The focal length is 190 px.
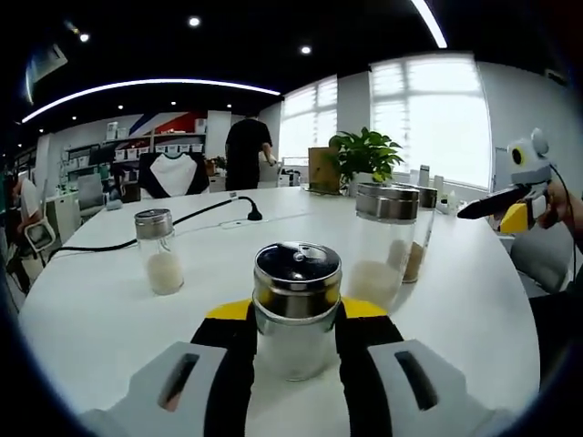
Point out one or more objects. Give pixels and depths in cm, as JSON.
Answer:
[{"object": "seasoning bottle", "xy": [296, 309], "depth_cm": 7.6}]

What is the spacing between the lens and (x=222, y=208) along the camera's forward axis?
1.913 ft

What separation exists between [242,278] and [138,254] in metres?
0.20

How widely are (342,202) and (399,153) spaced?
77.75 inches

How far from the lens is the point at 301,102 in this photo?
348.4 centimetres

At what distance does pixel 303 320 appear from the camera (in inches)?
3.07

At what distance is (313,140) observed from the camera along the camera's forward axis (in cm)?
336.6

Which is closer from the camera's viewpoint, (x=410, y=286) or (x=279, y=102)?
(x=410, y=286)

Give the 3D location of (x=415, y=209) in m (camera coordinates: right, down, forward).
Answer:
(0.090, -0.005, 0.127)

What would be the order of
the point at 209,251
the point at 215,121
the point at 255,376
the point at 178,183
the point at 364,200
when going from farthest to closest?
the point at 215,121
the point at 178,183
the point at 209,251
the point at 364,200
the point at 255,376

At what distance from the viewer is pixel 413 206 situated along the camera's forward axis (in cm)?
12.4

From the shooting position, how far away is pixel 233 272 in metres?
0.23

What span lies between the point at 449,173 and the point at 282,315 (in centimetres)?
245.7

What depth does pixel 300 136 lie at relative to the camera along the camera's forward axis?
3624 mm

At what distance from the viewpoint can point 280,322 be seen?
0.258ft

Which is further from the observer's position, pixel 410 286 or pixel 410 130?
pixel 410 130

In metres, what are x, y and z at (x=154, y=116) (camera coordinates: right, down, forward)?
(-3.632, -2.538, 3.297)

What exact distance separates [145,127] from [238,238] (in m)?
5.19
